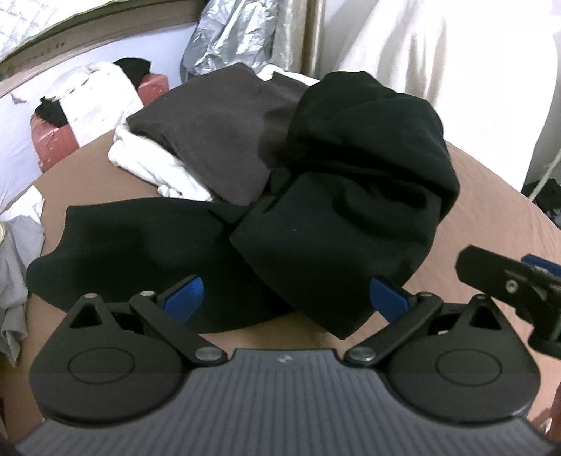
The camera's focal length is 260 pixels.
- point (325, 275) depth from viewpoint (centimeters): 29
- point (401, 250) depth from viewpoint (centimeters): 27
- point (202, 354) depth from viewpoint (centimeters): 6
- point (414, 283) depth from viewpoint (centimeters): 36
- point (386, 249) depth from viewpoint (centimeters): 28
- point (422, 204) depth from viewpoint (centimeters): 27
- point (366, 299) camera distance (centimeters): 27
